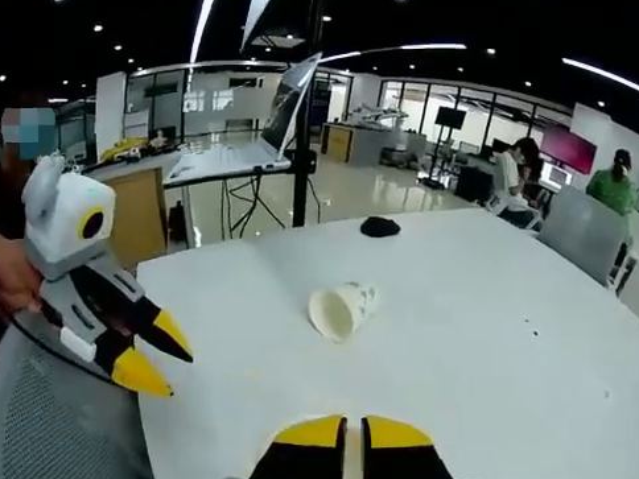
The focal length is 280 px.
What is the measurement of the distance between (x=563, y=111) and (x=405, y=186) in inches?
139.70

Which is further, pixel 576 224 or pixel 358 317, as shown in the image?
pixel 576 224

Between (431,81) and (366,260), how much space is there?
6.240m

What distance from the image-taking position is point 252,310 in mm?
393

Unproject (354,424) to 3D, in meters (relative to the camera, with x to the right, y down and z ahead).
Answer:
(0.033, 0.192, 0.242)

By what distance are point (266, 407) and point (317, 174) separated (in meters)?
4.058

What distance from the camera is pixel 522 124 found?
4.042 m

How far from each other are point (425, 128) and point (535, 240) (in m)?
5.438

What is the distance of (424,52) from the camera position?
4193 millimetres

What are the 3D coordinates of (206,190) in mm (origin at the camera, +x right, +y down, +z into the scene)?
(-1443, -654, 3317)

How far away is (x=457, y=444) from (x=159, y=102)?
271.77 inches

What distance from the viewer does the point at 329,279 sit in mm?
477

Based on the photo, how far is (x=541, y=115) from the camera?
363.2 centimetres

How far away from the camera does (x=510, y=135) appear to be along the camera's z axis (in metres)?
4.280

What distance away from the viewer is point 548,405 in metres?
0.233

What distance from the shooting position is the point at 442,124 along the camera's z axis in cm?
378.7

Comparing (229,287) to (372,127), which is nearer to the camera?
(229,287)

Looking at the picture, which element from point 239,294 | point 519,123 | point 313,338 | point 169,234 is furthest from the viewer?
point 519,123

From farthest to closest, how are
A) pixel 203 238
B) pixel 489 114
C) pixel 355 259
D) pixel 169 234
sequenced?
pixel 489 114 > pixel 203 238 > pixel 169 234 > pixel 355 259

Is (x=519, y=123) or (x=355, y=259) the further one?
(x=519, y=123)

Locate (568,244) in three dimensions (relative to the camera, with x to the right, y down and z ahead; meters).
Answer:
(1.269, -0.030, 1.007)

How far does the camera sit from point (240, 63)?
5.248 m

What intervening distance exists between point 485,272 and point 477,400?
0.358 metres
